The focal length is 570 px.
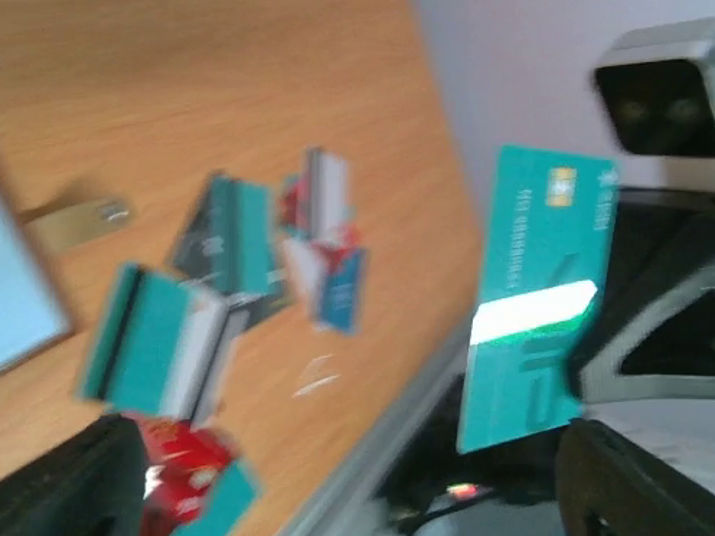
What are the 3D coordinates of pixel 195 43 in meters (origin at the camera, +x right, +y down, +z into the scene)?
(-0.118, -0.164, 0.402)

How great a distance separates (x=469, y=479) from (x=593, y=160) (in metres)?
0.44

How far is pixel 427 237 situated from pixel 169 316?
0.34 m

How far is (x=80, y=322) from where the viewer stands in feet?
1.03

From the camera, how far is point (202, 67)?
0.41 meters

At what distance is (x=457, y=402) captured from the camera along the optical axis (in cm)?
63.8

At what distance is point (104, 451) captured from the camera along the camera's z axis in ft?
0.26

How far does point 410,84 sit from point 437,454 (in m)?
0.40

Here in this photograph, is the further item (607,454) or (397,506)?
(397,506)

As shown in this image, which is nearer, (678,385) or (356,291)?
(678,385)

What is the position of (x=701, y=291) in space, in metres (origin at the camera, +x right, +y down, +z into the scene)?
(0.110, 0.008, 0.182)

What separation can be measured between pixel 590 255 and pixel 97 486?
0.15 meters

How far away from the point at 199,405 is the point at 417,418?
268mm

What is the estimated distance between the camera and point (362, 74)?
0.57 metres

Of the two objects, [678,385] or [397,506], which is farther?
[397,506]

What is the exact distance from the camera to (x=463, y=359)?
666mm

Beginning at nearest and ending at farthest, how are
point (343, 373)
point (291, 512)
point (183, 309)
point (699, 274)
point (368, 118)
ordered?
point (699, 274) < point (183, 309) < point (291, 512) < point (343, 373) < point (368, 118)

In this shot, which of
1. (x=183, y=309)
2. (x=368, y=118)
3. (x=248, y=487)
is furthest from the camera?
(x=368, y=118)

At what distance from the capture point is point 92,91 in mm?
335

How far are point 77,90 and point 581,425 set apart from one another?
340mm

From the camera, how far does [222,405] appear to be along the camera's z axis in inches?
15.22

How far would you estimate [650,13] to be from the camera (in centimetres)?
59.5

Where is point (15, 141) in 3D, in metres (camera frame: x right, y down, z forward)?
(-0.185, -0.068, 0.297)
